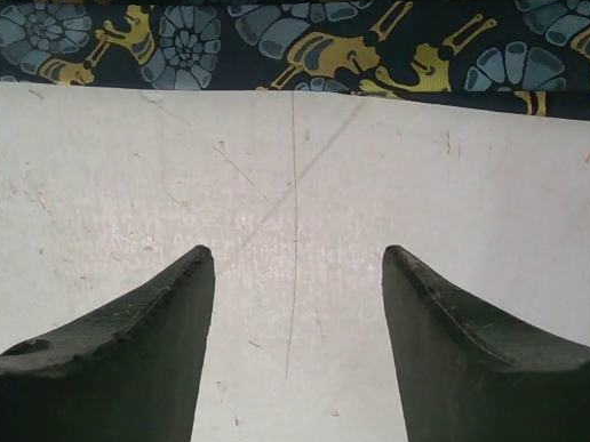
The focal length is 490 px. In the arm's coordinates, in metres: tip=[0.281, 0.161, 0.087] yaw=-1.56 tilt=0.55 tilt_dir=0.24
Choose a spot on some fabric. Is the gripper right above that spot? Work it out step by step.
Fabric: at (541, 31)
Going straight down, the gripper lands at: (322, 176)
Offset right in the image: about 0.081 m
Offset up in the image: about 0.063 m
Image right, in the arm's axes = (cos(yaw), sin(yaw)) = (cos(-1.56), sin(-1.56)) = (0.011, -1.000)
Image up, in the arm's axes = (-sin(yaw), cos(yaw)) = (1.000, 0.011)
Move = offset right * image right + offset up * image up = 0.081 * (0.011, -1.000) + 0.063 * (1.000, 0.011) = (0.064, -0.080) m
Target = tip + move = (0.281, 0.161) + (0.064, -0.080) = (0.345, 0.081) m
Distance to move = sqrt(0.064^2 + (-0.080)^2) = 0.102 m
Lined up (within 0.02 m)? 0.102 >= 0.02, so no
